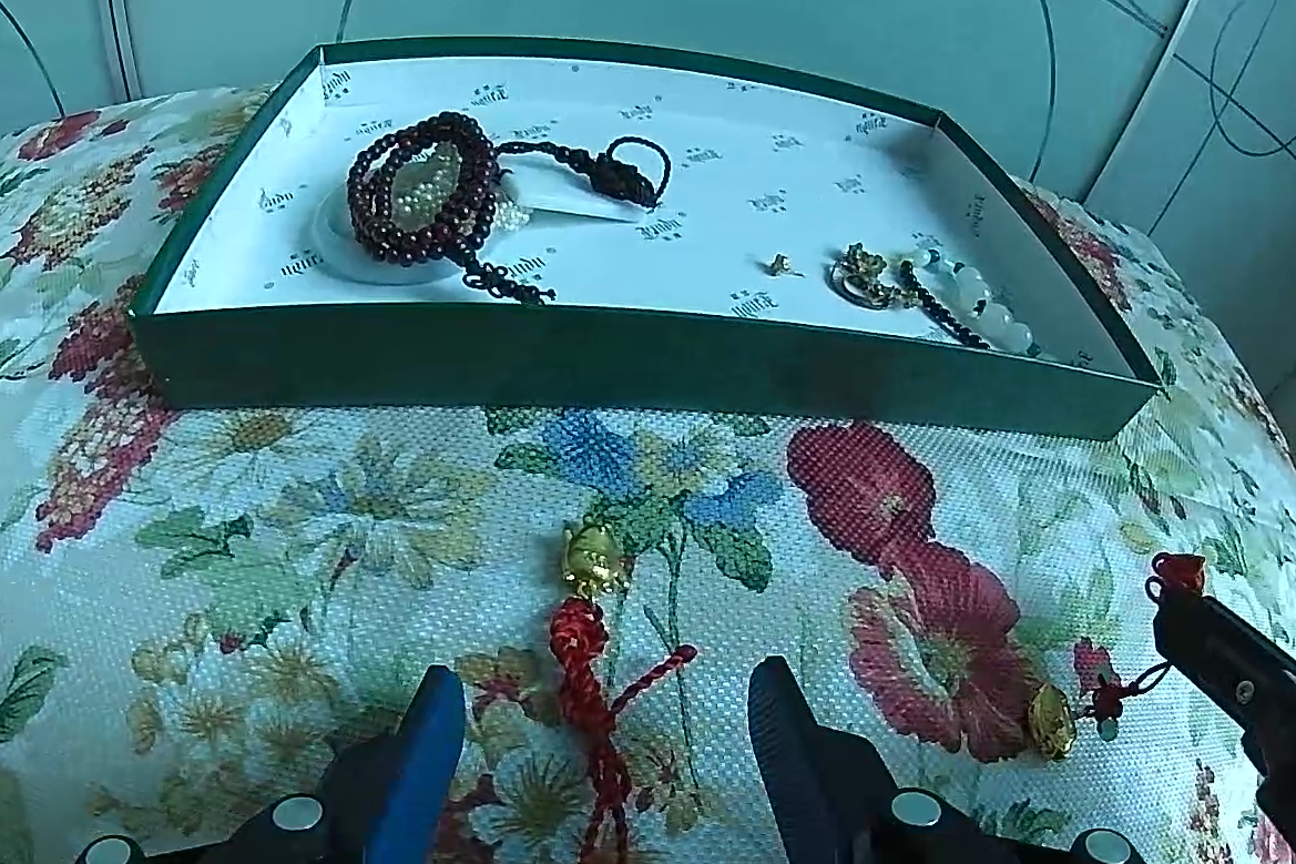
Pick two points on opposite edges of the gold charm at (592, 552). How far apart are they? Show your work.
Real size ≈ 1.6 cm
Edges: (590, 525), (596, 594)
Size in pixels = √((596 − 590)² + (594 − 525)²) = 69 px
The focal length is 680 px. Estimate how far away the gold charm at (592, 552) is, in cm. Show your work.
Distance = focal length × real size / size in pixels = 680 × 1.6 / 69 = 15.8 cm
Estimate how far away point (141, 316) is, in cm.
13.3
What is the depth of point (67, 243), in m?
0.202
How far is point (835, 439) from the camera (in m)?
0.190
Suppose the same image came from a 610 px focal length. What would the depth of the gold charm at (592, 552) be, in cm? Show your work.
Distance = focal length × real size / size in pixels = 610 × 1.6 / 69 = 14.1 cm
